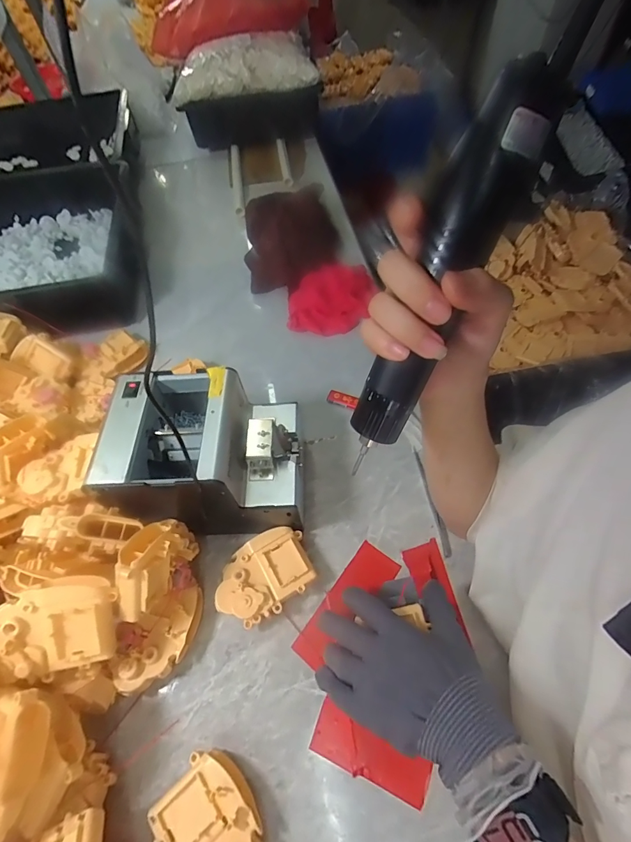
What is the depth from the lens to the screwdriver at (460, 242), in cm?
22.0
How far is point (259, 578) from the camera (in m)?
0.391
